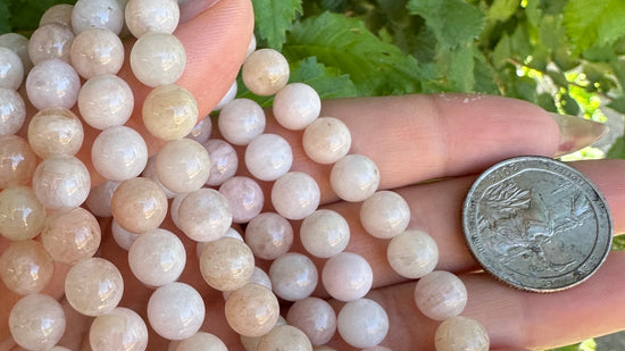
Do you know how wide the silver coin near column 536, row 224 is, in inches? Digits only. 0.9
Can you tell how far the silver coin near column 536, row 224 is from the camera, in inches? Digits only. 7.7
